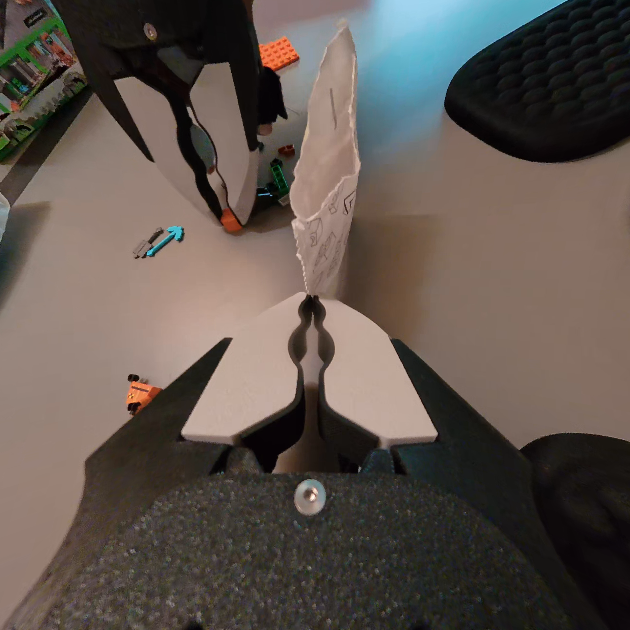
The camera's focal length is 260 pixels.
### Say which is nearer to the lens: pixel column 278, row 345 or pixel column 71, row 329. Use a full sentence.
Measured from the camera, the closer of pixel column 278, row 345 and pixel column 71, row 329 is pixel column 278, row 345.

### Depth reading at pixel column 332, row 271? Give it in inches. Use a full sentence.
From the look of it, pixel column 332, row 271 is 5.0 in from the camera.

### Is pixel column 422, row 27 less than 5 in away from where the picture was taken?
No

